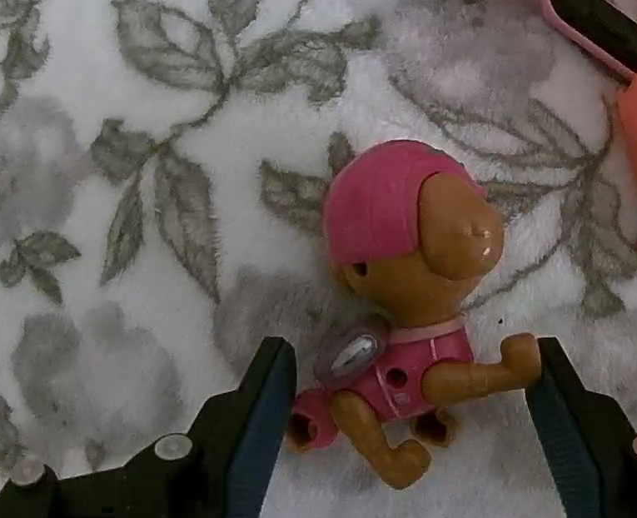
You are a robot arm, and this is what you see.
Input: Could you estimate how far pixel (573, 6) is from the camera, in mm? Reply in plain English.
Output: I'd say 126 mm.
Input: Find the depth of pixel (246, 72). Measure in mm. Reply in plain English.
Output: Maybe 147 mm.
Input: Find the distance between pixel (316, 475) and the camera. Measure in mm. Reply in plain English.
Output: 133 mm from the camera.
Input: need distance pixel (221, 387) to pixel (137, 211)
Measure in mm. Reply in plain English.
Output: I'd say 57 mm.
Input: I'd like the distance from the camera to pixel (137, 211). Measure in mm. Reply in plain English.
Output: 147 mm from the camera.
Input: In this picture, how far from the camera is pixel (354, 42), in mm? Reply in plain English.
Output: About 143 mm.
Input: Camera-to-pixel (221, 387) range, in mm? Reply in plain English.
Output: About 139 mm.
Input: Give the depth of pixel (576, 258) relative to the camera. Measure in mm. Reply in plain English.
Output: I'd estimate 128 mm.
